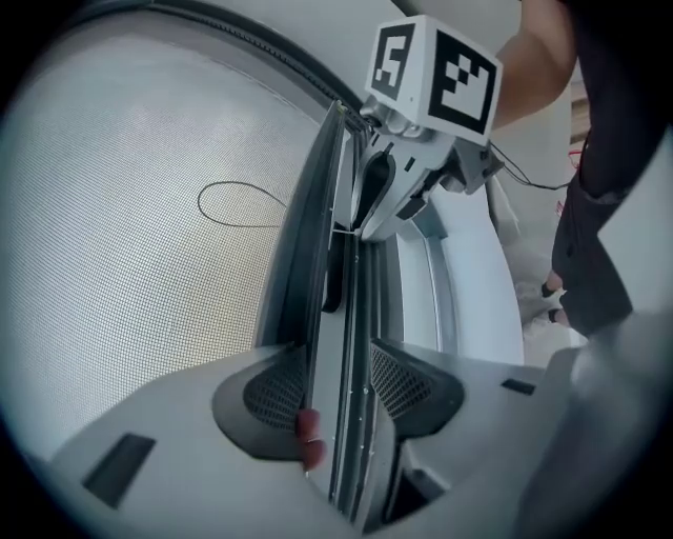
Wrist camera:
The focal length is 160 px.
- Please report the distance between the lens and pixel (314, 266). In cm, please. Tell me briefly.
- 13.2cm or so.
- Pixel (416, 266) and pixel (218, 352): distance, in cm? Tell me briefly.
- 72.4cm or so.
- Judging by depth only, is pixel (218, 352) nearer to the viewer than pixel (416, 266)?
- yes
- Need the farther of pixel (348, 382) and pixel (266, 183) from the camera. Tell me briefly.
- Probably pixel (266, 183).
